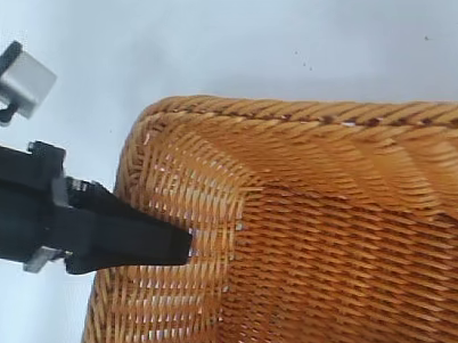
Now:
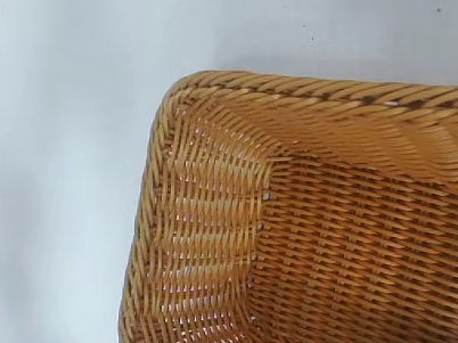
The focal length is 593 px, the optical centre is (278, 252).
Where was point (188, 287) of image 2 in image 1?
[155, 318]
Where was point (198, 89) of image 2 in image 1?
[167, 114]
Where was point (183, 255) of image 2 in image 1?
[151, 285]
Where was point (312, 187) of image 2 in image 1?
[284, 217]
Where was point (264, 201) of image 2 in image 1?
[237, 231]
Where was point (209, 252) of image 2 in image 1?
[178, 282]
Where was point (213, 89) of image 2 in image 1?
[181, 114]
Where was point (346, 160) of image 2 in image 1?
[317, 188]
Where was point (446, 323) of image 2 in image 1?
out of view
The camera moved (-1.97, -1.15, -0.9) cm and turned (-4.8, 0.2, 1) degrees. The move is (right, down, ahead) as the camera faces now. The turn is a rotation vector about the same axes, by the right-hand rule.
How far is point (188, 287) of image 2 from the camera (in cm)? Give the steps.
In image 1: (155, 318)
Lens distortion: small
Corrected for the turn = (155, 318) rotated by (4.8, -0.2, -1) degrees = (154, 270)
Parallax in x = 154 − 188 = -34 px
Pixels from centre = 154 − 278 = -124 px
Depth = (focal length × move right − pixels from centre × move ahead) / parallax = (593 × (-1.97) − (-124) × (-0.9)) / (-34) = (-1168.21 − 111.6) / (-34) = -1279.81 / (-34) = 37.6 cm
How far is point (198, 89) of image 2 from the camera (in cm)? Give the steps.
In image 1: (167, 114)
Lens distortion: small
Corrected for the turn = (167, 114) rotated by (4.8, -0.2, -1) degrees = (159, 62)
Parallax in x = 159 − 198 = -39 px
Pixels from centre = 159 − 278 = -119 px
Depth = (focal length × move right − pixels from centre × move ahead) / parallax = (593 × (-1.97) − (-119) × (-0.9)) / (-39) = (-1168.21 − 107.1) / (-39) = -1275.31 / (-39) = 32.7 cm
